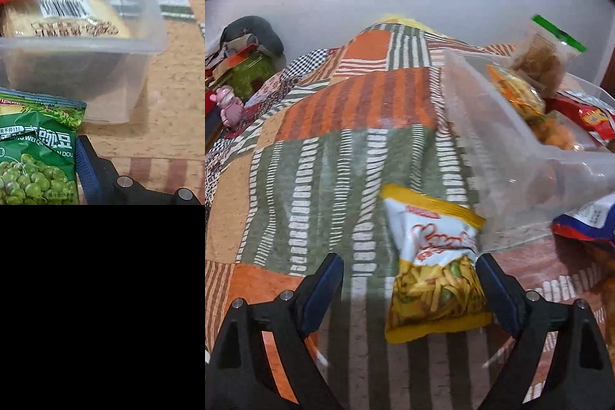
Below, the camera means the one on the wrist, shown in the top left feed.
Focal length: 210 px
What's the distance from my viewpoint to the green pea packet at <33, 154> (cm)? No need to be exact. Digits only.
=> 10
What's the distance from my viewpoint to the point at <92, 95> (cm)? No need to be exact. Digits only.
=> 11
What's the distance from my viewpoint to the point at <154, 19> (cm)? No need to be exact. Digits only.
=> 8
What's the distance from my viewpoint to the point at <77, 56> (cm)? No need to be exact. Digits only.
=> 8
